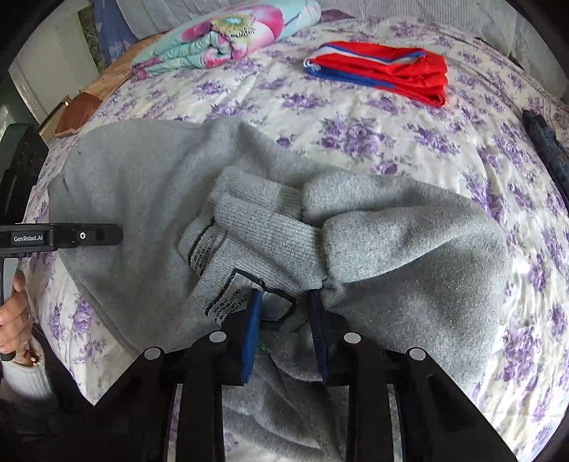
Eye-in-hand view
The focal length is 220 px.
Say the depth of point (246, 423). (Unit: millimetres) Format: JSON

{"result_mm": 95}

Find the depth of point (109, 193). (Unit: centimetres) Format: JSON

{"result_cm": 16.3}

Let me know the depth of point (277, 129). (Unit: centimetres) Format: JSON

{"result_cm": 21.2}

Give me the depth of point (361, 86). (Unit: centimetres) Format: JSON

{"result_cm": 24.1}

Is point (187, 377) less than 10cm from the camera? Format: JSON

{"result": true}

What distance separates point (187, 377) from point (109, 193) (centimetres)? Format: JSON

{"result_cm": 20.5}

